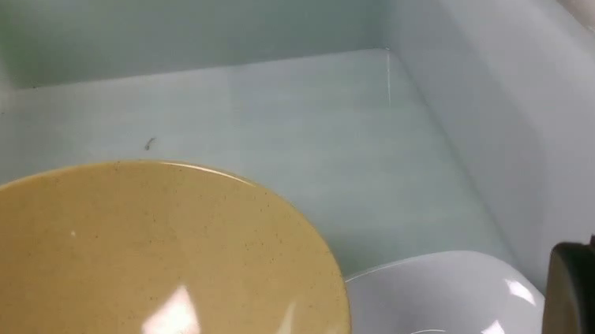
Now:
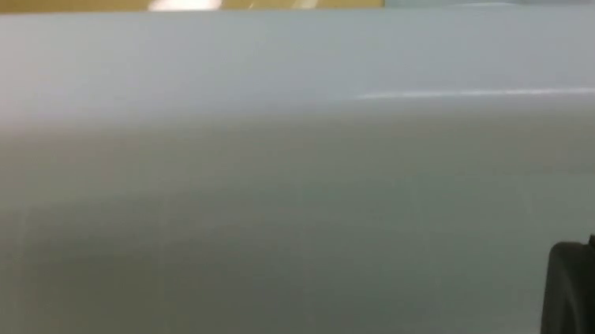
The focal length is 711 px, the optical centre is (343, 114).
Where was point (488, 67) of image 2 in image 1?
out of view
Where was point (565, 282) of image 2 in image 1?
on the gripper
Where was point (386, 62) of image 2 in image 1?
out of view
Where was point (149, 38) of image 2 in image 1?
out of view
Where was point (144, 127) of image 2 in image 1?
out of view
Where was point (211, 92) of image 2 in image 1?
out of view
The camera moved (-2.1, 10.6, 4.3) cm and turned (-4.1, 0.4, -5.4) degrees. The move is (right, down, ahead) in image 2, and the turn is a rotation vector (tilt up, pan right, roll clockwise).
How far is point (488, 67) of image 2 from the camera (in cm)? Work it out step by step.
Match in image 1: out of view, so can't triangulate
Depth: about 12.8 cm
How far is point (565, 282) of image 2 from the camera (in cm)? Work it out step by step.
Match in image 1: it moves with the camera, so can't triangulate
Depth: about 10.7 cm
